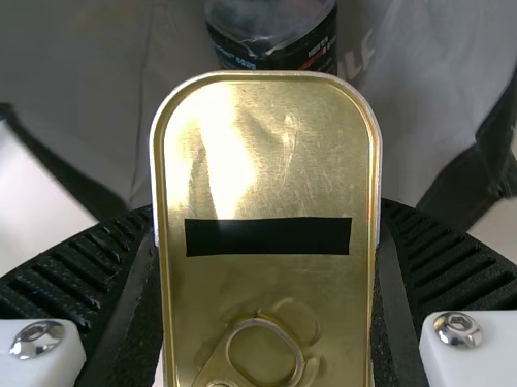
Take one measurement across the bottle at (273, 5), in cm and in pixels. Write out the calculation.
Actual span: about 7.2 cm
Endpoints: (205, 5), (336, 5)
Span in the image = 336 - 205 = 131 px
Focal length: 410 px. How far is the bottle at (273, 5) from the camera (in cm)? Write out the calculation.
Depth = focal length * actual span / span in the image = 410 * 7.2 / 131 = 22.5 cm
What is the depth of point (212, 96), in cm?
9.7
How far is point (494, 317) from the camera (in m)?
0.065
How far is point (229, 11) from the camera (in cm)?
21.4
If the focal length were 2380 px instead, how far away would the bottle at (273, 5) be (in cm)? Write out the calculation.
Depth = focal length * actual span / span in the image = 2380 * 7.2 / 131 = 130.8 cm
